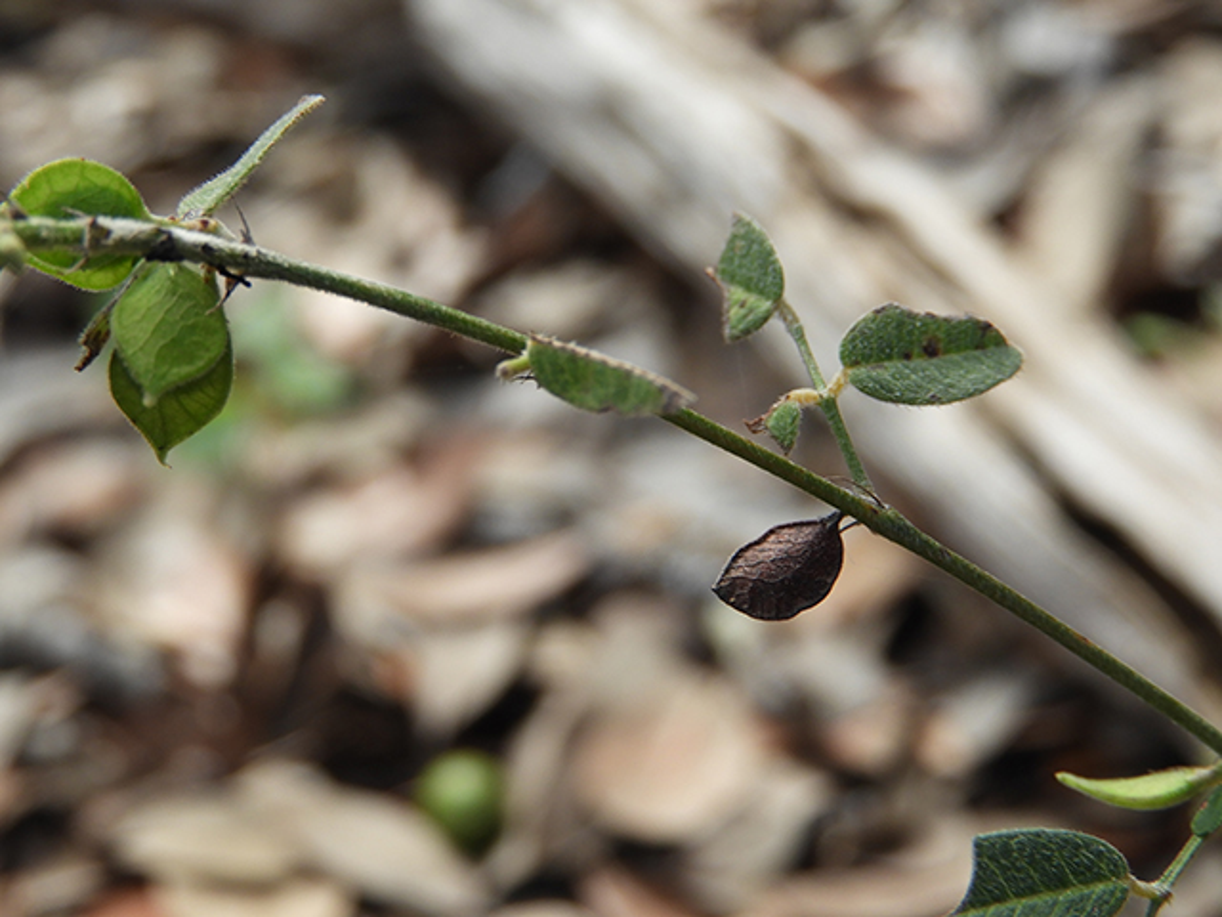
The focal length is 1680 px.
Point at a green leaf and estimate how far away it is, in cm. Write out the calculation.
Pixel: (925, 356)
Opposite edges: (841, 352), (1022, 362)
Apparent size = sqrt((1022 - 841)**2 + (362 - 352)**2) = 181 px
Actual size ~ 1.0 cm
Distance from the camera = focal length * actual size / apparent size = 1680 * 1.0 / 181 = 9.3 cm
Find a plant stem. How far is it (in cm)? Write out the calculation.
Pixel: (825, 402)
Opposite edges: (781, 298), (867, 491)
Apparent size = sqrt((867 - 781)**2 + (491 - 298)**2) = 211 px
Actual size ~ 1.2 cm
Distance from the camera = focal length * actual size / apparent size = 1680 * 1.2 / 211 = 9.6 cm
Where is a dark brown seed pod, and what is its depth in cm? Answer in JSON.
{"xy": [783, 570], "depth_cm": 9.0}
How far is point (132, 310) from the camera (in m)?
0.085
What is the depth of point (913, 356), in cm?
9.5
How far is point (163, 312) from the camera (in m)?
0.085
